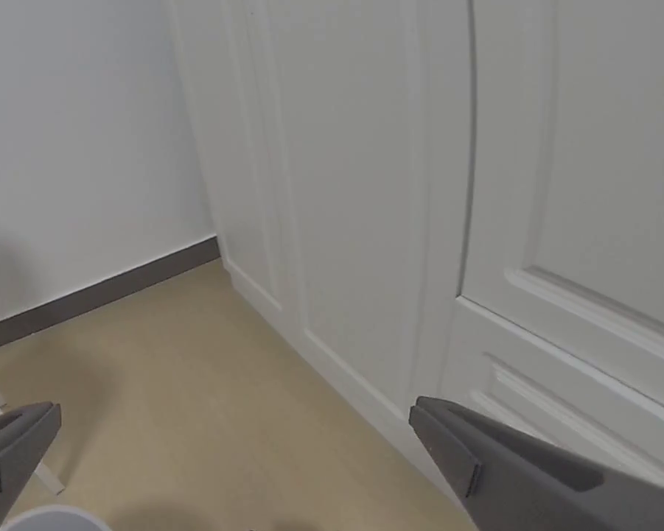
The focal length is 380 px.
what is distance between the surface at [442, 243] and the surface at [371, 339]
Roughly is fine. About 26 centimetres.
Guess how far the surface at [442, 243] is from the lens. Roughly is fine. About 44 centimetres.
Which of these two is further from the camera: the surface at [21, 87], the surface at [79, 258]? The surface at [79, 258].
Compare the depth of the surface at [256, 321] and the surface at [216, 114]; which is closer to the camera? The surface at [216, 114].
